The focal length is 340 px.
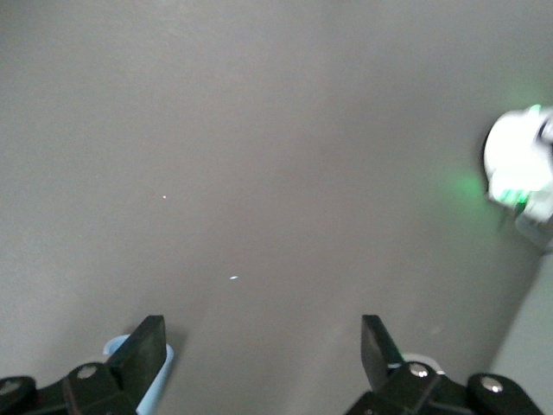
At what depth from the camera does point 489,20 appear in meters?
0.601

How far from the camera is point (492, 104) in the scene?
61.8 centimetres

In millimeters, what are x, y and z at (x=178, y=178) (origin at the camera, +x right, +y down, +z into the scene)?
(-139, -42, 461)

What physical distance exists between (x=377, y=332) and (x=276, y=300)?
400 mm

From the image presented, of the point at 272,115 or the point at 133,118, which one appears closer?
the point at 133,118

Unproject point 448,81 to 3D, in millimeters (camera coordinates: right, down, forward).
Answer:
(298, -224, 585)

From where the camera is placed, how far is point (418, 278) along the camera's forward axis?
597 mm

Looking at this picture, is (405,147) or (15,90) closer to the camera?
(15,90)

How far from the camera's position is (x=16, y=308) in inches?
16.32

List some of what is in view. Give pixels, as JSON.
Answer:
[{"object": "cup", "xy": [161, 379]}]

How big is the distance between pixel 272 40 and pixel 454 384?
1.608 feet

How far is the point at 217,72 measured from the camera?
466 millimetres

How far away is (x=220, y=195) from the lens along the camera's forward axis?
481 millimetres

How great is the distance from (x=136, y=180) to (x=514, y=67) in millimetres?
702

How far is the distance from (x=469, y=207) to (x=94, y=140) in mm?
630

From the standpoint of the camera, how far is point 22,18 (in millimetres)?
394

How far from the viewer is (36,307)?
42.1cm

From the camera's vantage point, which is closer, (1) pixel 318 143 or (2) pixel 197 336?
(2) pixel 197 336
